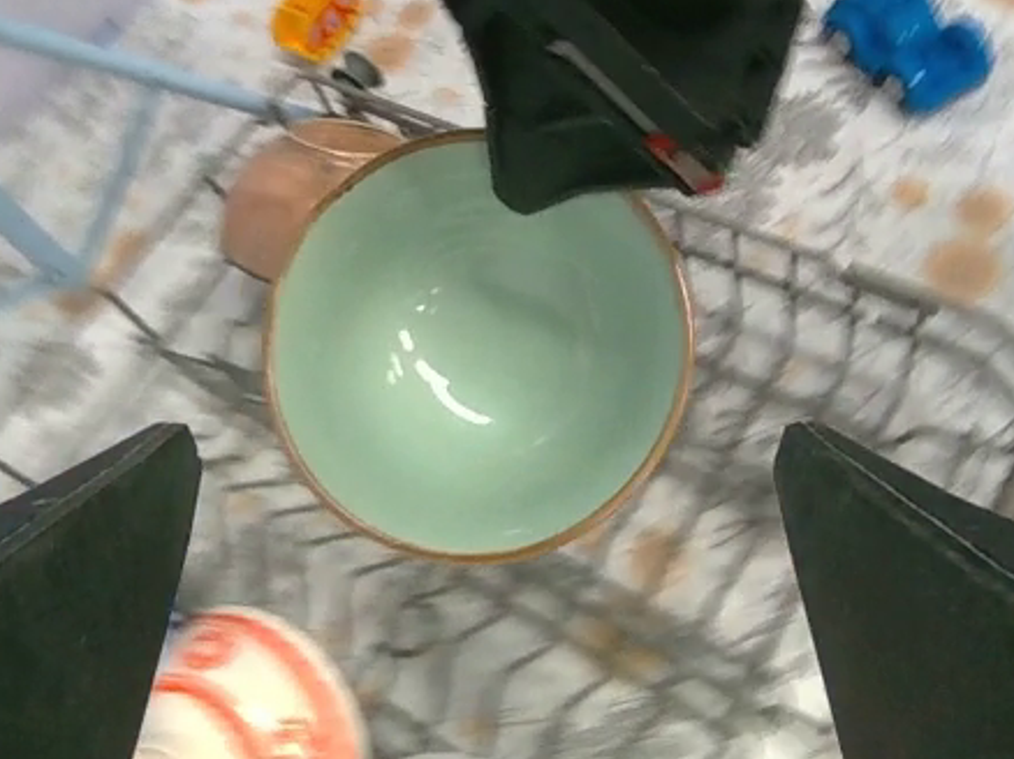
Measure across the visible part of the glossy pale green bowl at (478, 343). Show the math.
Physical size ≈ 12.0 cm
Opposite edges: (283, 275), (671, 439)
Size in the image = √((671 − 283)² + (439 − 275)²) = 421 px
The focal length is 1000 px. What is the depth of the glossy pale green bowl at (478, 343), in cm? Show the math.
Distance = focal length × physical size ÷ size in the image = 1000 × 12.0 ÷ 421 = 28.5 cm
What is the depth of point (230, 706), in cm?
38.9
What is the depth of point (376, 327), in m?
0.31
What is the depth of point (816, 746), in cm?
42.1
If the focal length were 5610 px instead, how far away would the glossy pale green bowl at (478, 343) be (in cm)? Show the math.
Distance = focal length × physical size ÷ size in the image = 5610 × 12.0 ÷ 421 = 159.9 cm
